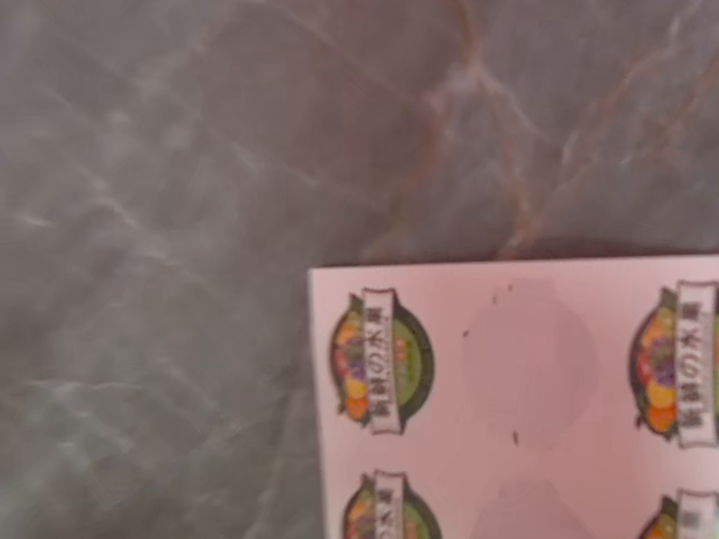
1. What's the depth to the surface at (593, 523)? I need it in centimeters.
~8.8 centimeters
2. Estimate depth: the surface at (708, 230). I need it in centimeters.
~8.1 centimeters
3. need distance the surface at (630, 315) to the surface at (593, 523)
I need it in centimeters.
~3.1 centimeters
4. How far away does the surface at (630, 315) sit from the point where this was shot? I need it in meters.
~0.085 meters
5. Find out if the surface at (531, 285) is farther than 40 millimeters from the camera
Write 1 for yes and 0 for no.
1
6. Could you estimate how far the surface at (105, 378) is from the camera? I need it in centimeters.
~12.7 centimeters
